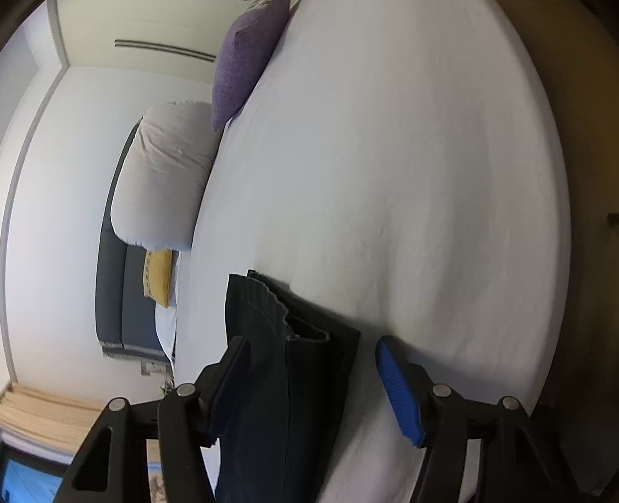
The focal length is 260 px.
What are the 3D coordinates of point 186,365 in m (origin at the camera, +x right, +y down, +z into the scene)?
(-0.514, 0.464, 0.899)

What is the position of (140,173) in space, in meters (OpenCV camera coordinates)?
(-0.666, -0.322, 0.819)

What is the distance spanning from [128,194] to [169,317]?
2.846 ft

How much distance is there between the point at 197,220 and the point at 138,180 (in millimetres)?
312

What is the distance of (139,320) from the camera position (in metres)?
1.611

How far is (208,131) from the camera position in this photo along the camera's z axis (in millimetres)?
897

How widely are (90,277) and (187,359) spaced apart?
147.4cm

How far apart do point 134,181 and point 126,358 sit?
166.6cm

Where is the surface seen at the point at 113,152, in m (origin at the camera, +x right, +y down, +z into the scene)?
(-1.675, -0.894, 1.594)

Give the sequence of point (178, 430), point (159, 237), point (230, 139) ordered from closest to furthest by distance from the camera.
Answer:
1. point (178, 430)
2. point (230, 139)
3. point (159, 237)

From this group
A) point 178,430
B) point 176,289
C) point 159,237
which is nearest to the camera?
point 178,430

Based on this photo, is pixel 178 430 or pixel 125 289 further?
pixel 125 289

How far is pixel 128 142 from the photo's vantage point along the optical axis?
1.591m

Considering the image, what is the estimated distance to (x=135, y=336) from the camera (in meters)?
1.601

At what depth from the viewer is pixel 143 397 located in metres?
1.658

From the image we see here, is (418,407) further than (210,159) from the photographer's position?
No

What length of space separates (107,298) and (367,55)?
7.100 ft

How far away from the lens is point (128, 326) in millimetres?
1581

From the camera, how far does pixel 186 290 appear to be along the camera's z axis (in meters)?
0.980

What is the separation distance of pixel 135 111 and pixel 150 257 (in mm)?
1458

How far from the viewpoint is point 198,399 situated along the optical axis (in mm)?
71

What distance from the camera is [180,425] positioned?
54mm
